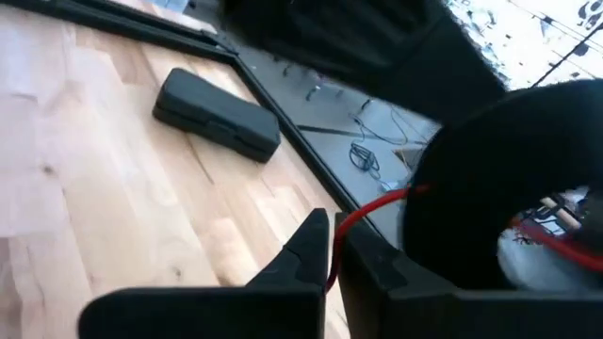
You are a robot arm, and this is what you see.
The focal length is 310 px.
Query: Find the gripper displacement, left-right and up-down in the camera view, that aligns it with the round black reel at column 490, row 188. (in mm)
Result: right 45 millimetres, up 19 millimetres
